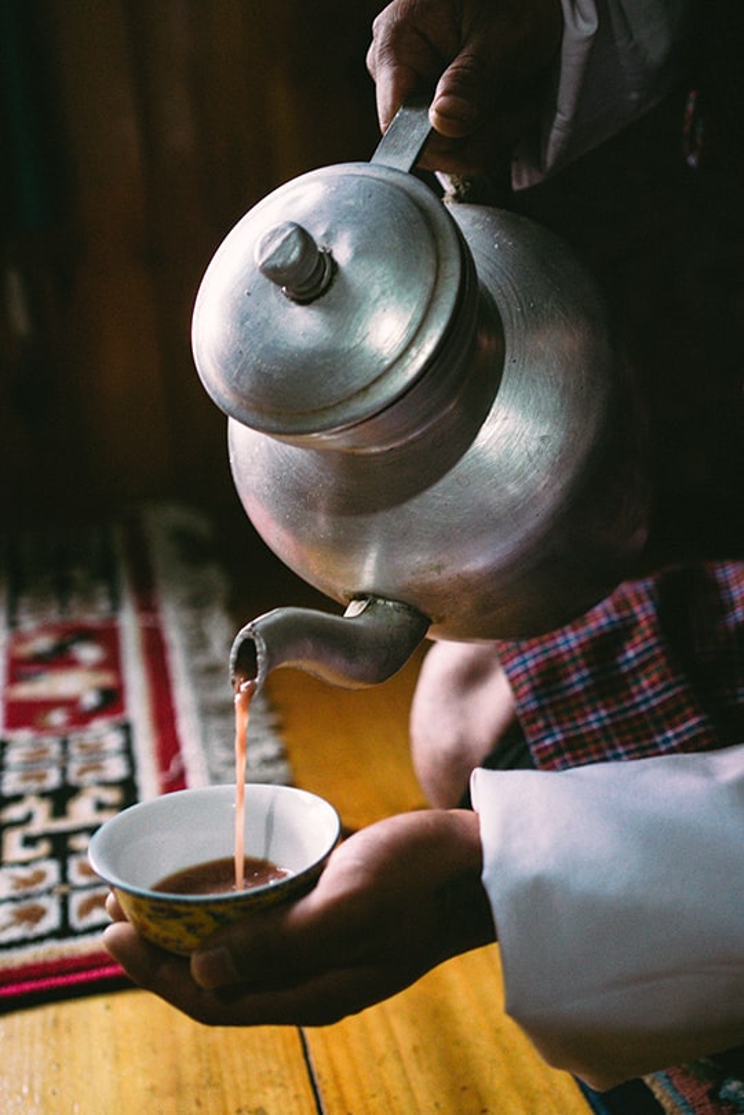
[request] Is it point <57, 940> or the teapot spout that's farther from the camera?
[reply] Point <57, 940>
[request] Distance of the teapot lid from the lens?
[reply] About 738 millimeters
[request] Measure the metal teapot at <416, 415> to point <350, 580>, straight line.
[reply] About 96 millimeters
[request] At what distance from the camera does the ceramic bowl at <204, 841> appear?
[reply] About 847 millimeters
[request] Let me know the depth of point <350, 580>.
[reply] About 822 millimeters
[request] From the camera, how far is the metal teapot?
[reply] About 766 millimeters
[request] I'd like the distance from the camera to point <713, 939>.
[reply] About 818 millimeters
